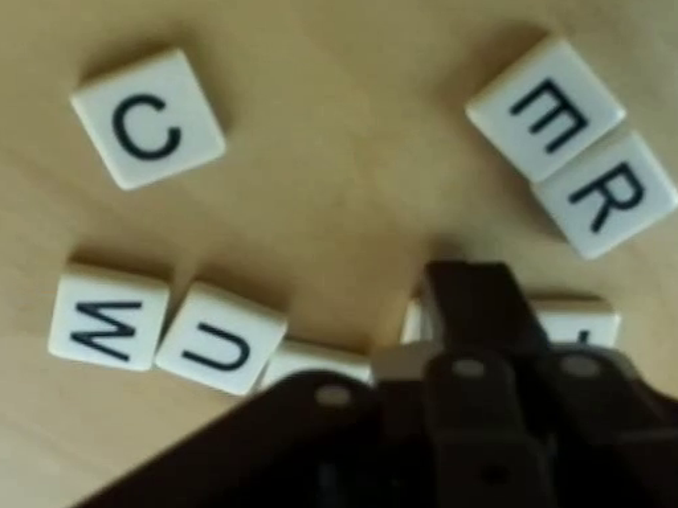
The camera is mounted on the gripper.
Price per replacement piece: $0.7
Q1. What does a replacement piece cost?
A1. $0.7

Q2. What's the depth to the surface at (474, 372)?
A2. 128mm, roughly.

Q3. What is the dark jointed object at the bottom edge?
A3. It appears to be the robot's or hand-held device's gripper.

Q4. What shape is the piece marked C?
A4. Roughly square

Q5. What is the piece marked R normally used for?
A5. It is normally used for spelling words in a word game.

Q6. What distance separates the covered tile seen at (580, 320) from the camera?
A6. Around 177mm.

